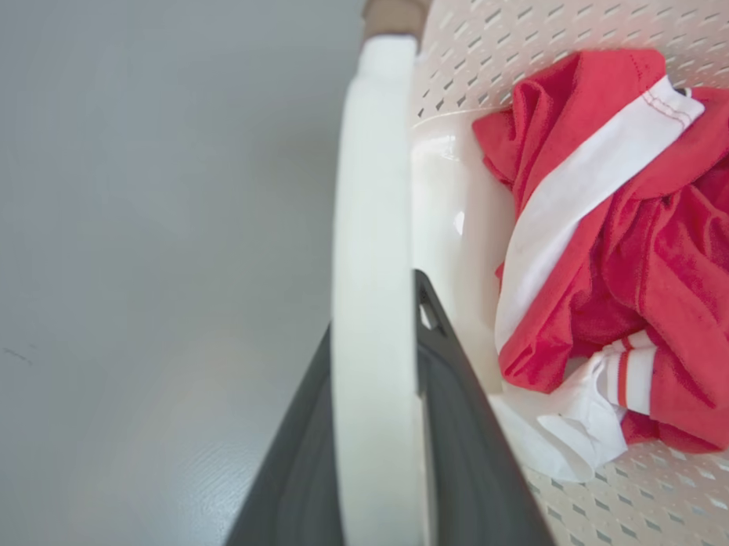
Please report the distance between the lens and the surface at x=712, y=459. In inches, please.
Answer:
6.9 in.
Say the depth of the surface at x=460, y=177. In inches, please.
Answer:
Roughly 7.3 in from the viewpoint.
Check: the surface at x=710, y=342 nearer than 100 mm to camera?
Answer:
nope
